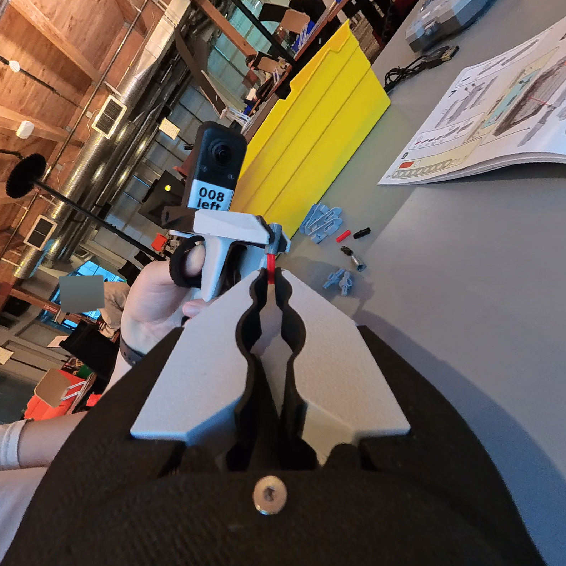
The spot at pixel (531, 404) — depth in millimeters?
Answer: 108 millimetres
Find the depth of the spot at pixel (330, 330). I need it in millimeters.
Answer: 93 millimetres
Compute the depth of the spot at pixel (227, 145) in camera coordinates. I need it in millimeters.
Answer: 259 millimetres
The spot at pixel (480, 129): less than 400 millimetres from camera? Reply YES or NO.
Answer: YES
distance from camera to the spot at pixel (280, 101) in millimeters?
Answer: 518 millimetres
Depth reading at the spot at pixel (363, 99) in millimeters?
Answer: 363 millimetres
How much distance lies between the spot at pixel (227, 145) and the spot at pixel (363, 99), point to point in millimeters?
Answer: 207 millimetres
